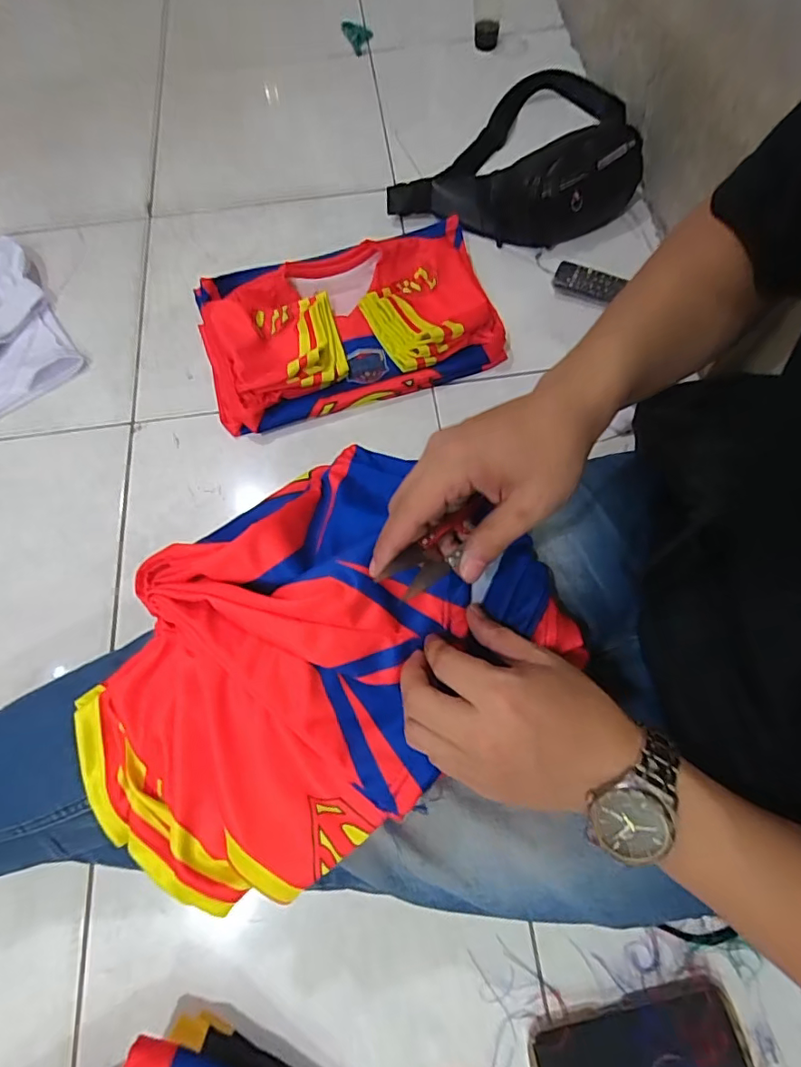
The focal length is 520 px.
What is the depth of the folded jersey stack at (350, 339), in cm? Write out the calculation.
Endpoints: (209, 363), (488, 296)
Physical span ≈ 39.9 cm
Span in the image = √((488 - 209)² + (363 - 296)²) = 287 px
Depth = focal length × physical span / span in the image = 520 × 39.9 / 287 = 72.3 cm
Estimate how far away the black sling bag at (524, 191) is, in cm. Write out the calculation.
Endpoints: (386, 190), (637, 190)
Physical span ≈ 39.3 cm
Span in the image = 637 - 386 = 251 px
Depth = focal length × physical span / span in the image = 520 × 39.3 / 251 = 81.4 cm
